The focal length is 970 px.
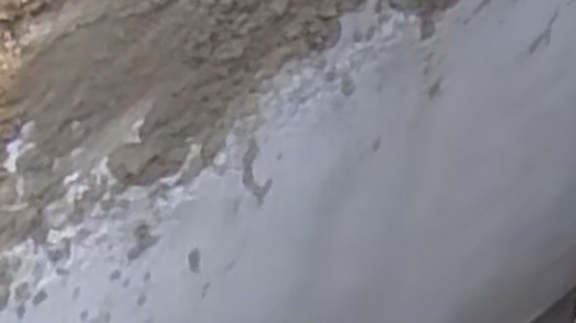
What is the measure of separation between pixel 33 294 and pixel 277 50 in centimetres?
38.6

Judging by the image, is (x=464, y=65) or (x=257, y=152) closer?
(x=257, y=152)

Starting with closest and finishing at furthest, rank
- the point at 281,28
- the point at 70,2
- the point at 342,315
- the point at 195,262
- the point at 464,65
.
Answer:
the point at 70,2 → the point at 281,28 → the point at 195,262 → the point at 464,65 → the point at 342,315

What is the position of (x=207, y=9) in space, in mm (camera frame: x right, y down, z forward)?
(-77, -147, 936)

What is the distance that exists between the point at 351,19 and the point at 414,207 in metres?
0.827

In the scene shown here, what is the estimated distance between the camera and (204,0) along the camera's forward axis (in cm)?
92.4

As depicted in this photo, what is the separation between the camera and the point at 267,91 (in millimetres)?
1117

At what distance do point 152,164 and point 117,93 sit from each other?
143 millimetres

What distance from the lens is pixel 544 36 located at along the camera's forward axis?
60.42 inches

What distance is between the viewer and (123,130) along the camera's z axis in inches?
39.68

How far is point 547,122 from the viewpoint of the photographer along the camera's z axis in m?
1.933

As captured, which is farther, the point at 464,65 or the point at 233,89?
the point at 464,65

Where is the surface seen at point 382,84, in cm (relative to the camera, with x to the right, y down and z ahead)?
(12.6, -10.3, 129.1)

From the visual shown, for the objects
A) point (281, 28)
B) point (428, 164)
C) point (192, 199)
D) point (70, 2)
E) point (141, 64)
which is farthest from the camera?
point (428, 164)

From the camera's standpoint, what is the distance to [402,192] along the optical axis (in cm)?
174.9

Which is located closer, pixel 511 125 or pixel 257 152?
pixel 257 152

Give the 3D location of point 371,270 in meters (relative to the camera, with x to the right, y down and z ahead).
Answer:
(0.171, 0.223, 1.969)

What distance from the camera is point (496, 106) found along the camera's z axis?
1689 millimetres

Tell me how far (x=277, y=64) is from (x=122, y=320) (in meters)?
0.426

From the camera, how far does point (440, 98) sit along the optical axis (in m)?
1.493

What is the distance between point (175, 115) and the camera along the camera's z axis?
1.034 metres

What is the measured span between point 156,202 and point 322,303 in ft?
2.822

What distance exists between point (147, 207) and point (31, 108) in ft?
0.866
